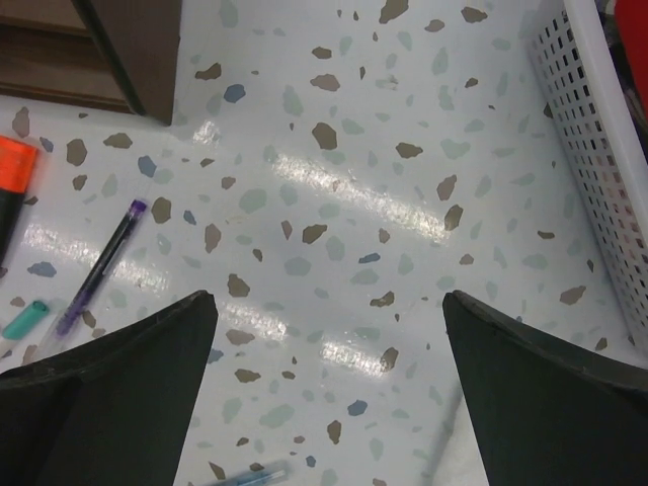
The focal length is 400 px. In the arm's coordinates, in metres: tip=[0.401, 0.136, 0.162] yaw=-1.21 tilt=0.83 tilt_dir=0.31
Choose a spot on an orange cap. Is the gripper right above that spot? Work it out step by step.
Orange cap: pixel (16, 154)
Where the gripper would land: (318, 263)
Offset right in the image ≈ -0.203 m
Offset up in the image ≈ 0.074 m
Image right, in the arm's axes = (cos(yaw), sin(yaw)) = (cos(-1.21), sin(-1.21)) = (0.353, -0.936)
Image up, in the arm's axes = (-sin(yaw), cos(yaw)) = (0.936, 0.353)
Move = offset right × image right + offset up × image up = -0.203 × (0.353, -0.936) + 0.074 × (0.936, 0.353) = (-0.002, 0.216) m
New position = tip + move = (0.401, 0.136) + (-0.002, 0.216) = (0.399, 0.352) m
Length of the move = √((-0.002)² + 0.216²) = 0.216 m
Lined up (within 0.02 m)? 0.216 ≥ 0.02, so no
